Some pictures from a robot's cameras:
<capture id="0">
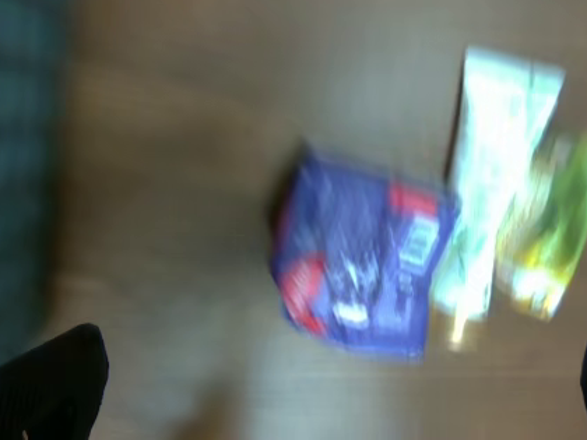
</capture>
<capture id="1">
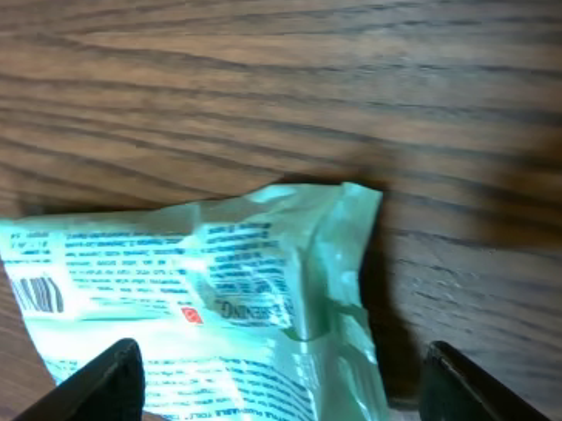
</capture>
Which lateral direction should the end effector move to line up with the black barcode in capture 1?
Left.
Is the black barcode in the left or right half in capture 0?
Right.
